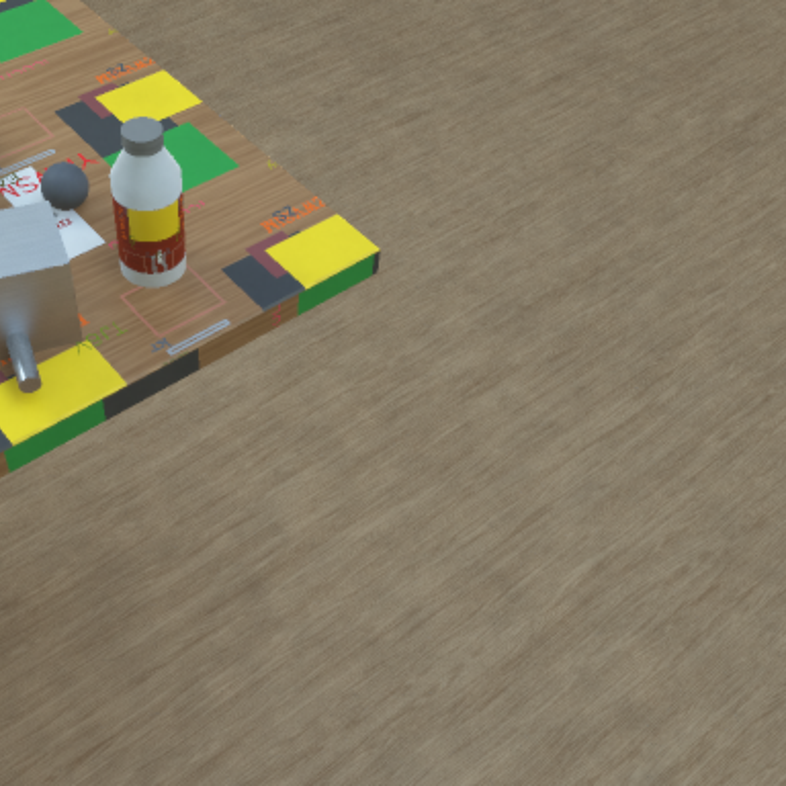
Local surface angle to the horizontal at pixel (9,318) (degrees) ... 90
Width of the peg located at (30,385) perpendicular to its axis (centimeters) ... 1.6
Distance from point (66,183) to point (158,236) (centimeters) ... 11.8
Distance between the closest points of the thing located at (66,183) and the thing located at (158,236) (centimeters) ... 5.9
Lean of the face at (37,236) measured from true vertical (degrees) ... 90
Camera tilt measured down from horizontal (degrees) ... 49
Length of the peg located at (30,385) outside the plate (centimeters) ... 4.6
